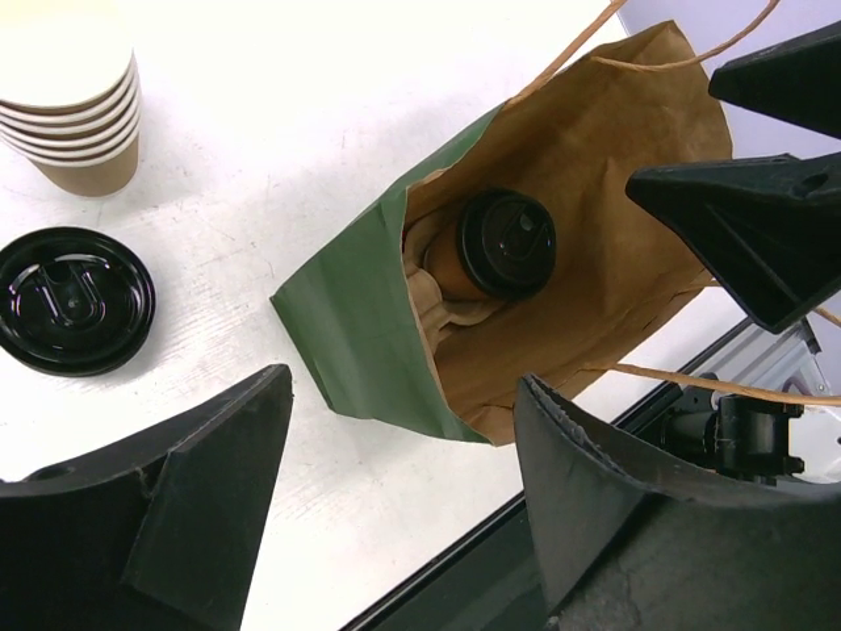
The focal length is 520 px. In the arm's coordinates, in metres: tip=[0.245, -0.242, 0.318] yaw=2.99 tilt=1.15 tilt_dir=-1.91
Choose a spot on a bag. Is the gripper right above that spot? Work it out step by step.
Bag: pixel (418, 362)
Spot straight below the gripper: (267, 417)
Gap right in the image ≈ 0.029 m
Gap up in the image ≈ 0.016 m
Image right, in the arm's axes = (cos(yaw), sin(yaw)) = (cos(2.99), sin(2.99)) = (-0.989, 0.151)
Image up, in the arm's axes = (-sin(yaw), cos(yaw)) = (-0.151, -0.989)
Move = gap right × image right + gap up × image up = 0.029 × (-0.989, 0.151) + 0.016 × (-0.151, -0.989) = (-0.031, -0.011) m
Target = tip + move = (0.245, -0.242) + (-0.031, -0.011) = (0.214, -0.253) m
Distance to move = √((-0.031)² + (-0.011)²) = 0.033 m
Lined up (within 0.02 m)? 0.033 ≥ 0.02, so no
